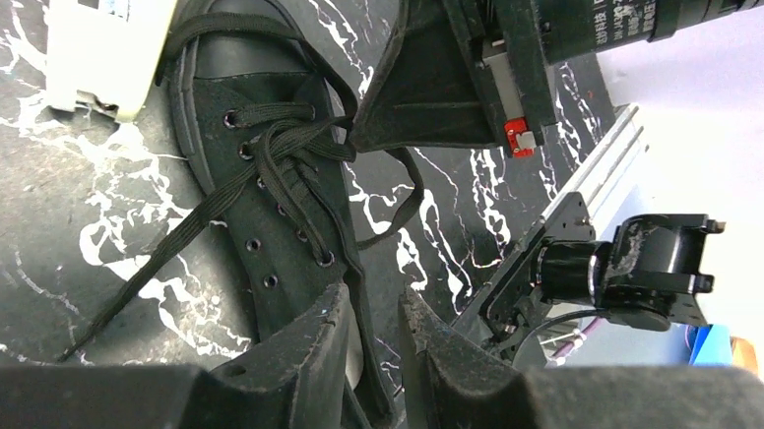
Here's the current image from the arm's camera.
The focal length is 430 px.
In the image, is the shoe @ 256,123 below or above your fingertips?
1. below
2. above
2
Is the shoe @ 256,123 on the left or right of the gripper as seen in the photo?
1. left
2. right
1
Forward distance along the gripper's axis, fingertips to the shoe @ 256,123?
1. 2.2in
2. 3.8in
2
